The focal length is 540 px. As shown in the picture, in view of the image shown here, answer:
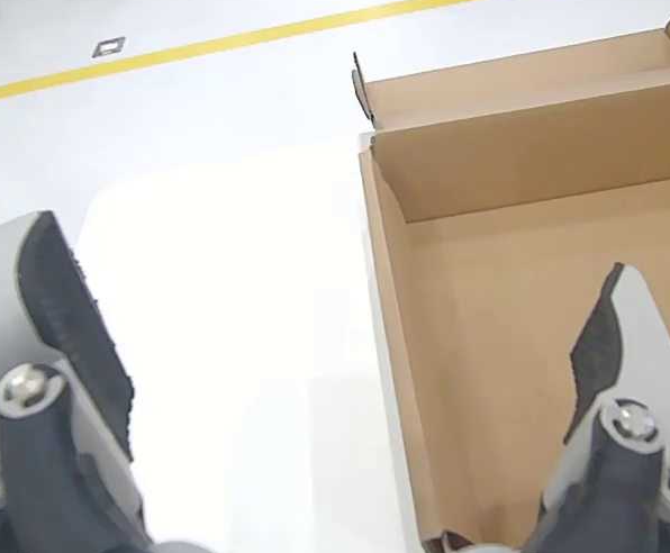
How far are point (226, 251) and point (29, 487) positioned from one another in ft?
1.04

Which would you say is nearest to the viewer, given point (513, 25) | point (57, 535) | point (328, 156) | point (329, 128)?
point (57, 535)

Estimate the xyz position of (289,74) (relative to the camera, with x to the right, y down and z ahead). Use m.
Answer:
(-0.151, -0.672, 1.755)

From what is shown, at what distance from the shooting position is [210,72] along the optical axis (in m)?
1.85

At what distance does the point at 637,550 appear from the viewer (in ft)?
0.23

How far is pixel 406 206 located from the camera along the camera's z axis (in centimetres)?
35.1

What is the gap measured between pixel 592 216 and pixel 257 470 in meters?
0.25

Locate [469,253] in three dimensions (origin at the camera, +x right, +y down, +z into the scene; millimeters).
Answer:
(84, -14, 336)

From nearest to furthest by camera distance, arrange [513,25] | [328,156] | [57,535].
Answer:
[57,535], [328,156], [513,25]

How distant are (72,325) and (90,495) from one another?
0.04 m

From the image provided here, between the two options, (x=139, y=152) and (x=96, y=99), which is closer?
(x=139, y=152)

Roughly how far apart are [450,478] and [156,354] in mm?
198

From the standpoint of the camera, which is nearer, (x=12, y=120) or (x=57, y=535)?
(x=57, y=535)

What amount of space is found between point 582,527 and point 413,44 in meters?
1.85

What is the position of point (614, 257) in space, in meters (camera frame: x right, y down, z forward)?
(0.164, -0.011, 0.315)

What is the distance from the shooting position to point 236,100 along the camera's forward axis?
172.3 cm

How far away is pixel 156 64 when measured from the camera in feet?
6.40

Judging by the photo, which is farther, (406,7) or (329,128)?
(406,7)

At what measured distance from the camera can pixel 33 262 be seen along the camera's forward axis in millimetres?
95

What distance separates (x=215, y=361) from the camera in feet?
1.08

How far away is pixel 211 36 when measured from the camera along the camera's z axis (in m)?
2.00

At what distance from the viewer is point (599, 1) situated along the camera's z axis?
170.6 cm

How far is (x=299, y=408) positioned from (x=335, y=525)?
0.210 ft
